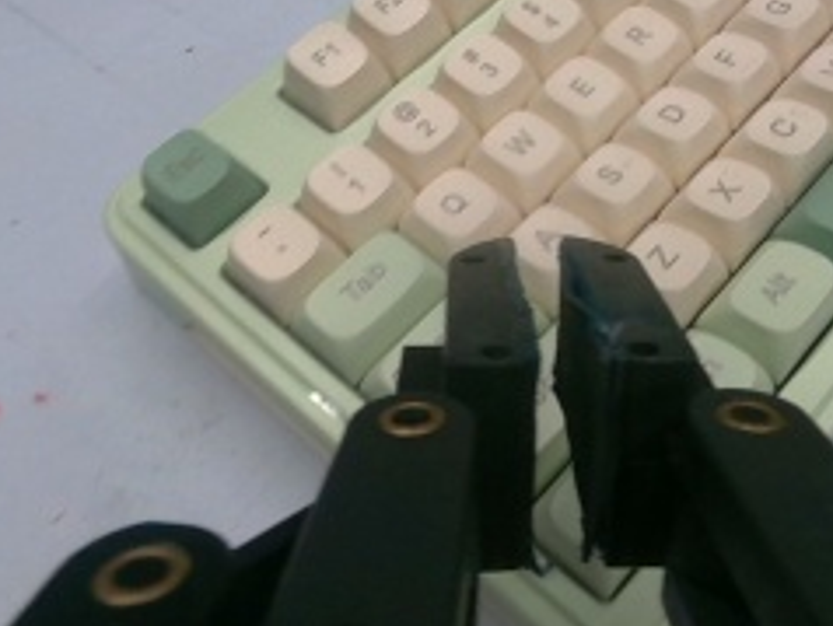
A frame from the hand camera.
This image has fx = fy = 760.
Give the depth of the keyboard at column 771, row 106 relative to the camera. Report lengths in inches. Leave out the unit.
5.8
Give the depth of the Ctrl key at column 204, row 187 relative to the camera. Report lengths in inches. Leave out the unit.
5.8
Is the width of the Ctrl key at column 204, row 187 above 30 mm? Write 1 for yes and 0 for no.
0
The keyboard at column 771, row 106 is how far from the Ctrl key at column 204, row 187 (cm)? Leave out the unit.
11.1
